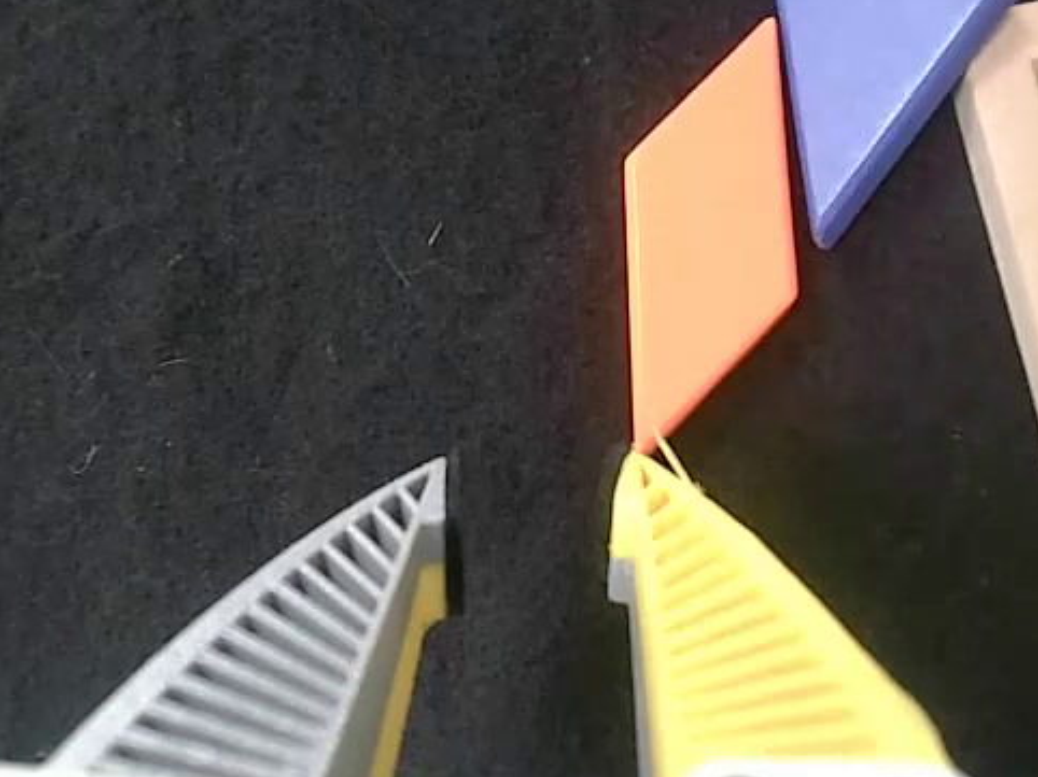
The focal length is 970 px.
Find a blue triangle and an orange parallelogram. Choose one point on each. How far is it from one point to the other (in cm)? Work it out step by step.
Blue triangle: at (866, 50), depth: about 15.4 cm
Orange parallelogram: at (707, 246), depth: about 15.1 cm
Gap across the image: about 4.0 cm
Depth gap = 15.4 - 15.1 = 0.3 cm
Total distance = sqrt(gap across the image^2 + depth gap^2) = sqrt(4.0^2 + 0.3^2) = 4.0 cm
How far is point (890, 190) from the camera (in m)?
0.154
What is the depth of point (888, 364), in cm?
14.6
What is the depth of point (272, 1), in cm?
17.9
